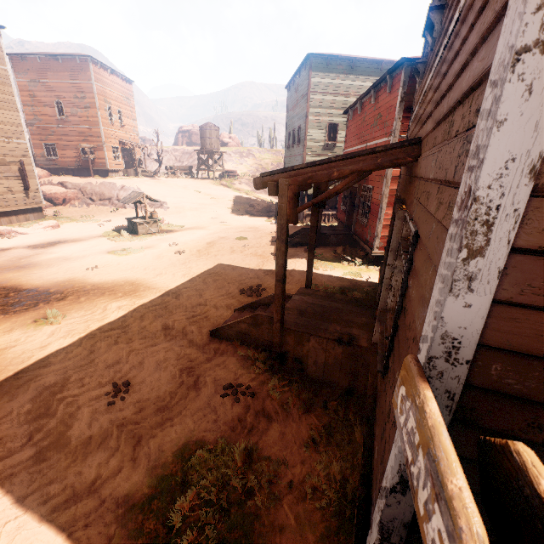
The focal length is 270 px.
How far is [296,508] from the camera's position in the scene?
3.25m

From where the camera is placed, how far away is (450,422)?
135cm

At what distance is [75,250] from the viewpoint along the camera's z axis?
1276cm

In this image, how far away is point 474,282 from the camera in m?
1.09

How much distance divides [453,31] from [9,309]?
10.6 metres

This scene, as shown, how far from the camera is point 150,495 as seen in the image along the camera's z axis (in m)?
3.36

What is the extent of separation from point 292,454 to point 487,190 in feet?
13.6

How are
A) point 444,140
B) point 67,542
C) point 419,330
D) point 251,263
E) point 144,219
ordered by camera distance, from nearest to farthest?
1. point 419,330
2. point 444,140
3. point 67,542
4. point 251,263
5. point 144,219

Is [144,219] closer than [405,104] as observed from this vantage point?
No

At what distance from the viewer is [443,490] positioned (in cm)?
65

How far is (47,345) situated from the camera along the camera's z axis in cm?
606

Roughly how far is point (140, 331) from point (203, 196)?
2336cm

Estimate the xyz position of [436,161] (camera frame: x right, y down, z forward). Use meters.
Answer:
(1.19, -0.80, 1.97)

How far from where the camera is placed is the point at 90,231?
1633cm

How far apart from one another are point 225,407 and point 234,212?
838 inches

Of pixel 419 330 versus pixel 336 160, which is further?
pixel 336 160

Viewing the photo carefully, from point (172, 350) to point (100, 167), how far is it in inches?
1262

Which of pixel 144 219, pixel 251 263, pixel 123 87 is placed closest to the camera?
pixel 251 263

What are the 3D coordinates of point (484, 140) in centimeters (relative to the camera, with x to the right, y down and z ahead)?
(77, -47, 98)

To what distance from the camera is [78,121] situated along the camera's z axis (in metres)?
28.4

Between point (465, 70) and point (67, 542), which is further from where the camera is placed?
point (67, 542)

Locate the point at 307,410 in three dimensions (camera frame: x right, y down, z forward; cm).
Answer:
(60, 234, 460)

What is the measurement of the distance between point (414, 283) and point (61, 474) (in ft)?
15.9
